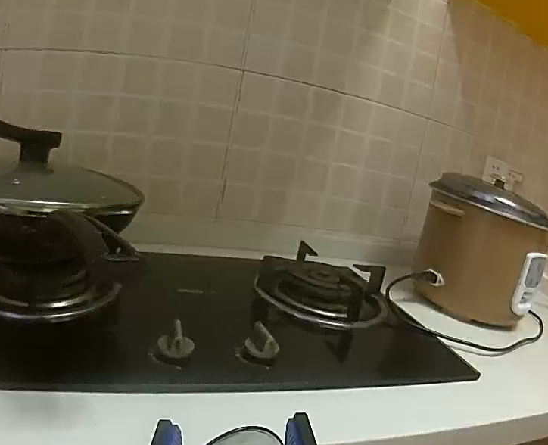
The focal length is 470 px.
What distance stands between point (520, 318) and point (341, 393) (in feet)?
1.681

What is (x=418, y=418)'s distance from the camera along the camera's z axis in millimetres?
455

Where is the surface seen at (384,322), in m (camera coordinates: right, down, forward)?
(0.172, 0.149, 0.694)

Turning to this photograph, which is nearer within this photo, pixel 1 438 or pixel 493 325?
pixel 1 438

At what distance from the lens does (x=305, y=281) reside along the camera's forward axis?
690 millimetres

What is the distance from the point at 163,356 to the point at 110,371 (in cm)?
6.0

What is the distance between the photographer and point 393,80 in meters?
0.979

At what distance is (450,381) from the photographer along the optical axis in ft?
1.816

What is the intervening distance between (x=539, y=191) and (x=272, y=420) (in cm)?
117.3

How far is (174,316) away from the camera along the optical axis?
57.4 cm

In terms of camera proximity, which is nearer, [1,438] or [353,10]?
[1,438]

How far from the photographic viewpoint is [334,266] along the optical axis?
0.766 metres

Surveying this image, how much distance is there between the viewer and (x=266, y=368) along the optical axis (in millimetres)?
494

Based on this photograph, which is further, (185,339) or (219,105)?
(219,105)

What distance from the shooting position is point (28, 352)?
1.394 feet

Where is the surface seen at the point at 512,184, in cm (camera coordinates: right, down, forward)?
(65.8, -13.2, 117.2)

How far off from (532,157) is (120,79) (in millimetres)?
1077

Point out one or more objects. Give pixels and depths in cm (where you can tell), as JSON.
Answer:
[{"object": "black gas hob", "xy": [184, 332]}, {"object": "lidded wok", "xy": [29, 203], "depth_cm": 42.0}, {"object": "rice cooker", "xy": [487, 264], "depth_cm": 76.5}]
